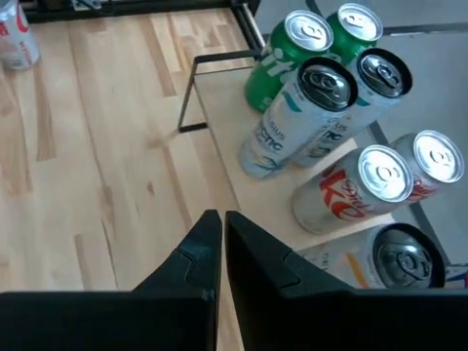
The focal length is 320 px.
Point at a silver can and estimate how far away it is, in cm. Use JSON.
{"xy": [316, 97], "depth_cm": 25.0}
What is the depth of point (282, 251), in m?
0.07
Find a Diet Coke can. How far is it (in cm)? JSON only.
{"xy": [360, 189], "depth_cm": 27.5}
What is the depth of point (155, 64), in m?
0.60
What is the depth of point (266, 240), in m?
0.08
